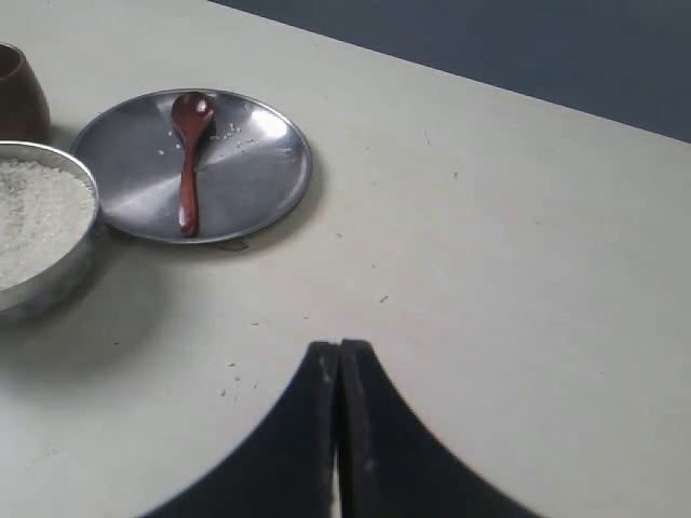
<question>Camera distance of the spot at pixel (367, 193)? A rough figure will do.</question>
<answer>48 cm</answer>
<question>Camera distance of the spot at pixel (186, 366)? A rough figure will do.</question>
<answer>35 cm</answer>
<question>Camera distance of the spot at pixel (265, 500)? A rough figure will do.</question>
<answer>6 cm</answer>
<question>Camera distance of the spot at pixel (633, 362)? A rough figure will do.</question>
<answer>39 cm</answer>
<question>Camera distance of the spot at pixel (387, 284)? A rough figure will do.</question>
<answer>41 cm</answer>
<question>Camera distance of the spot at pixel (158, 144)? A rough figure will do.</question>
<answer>48 cm</answer>
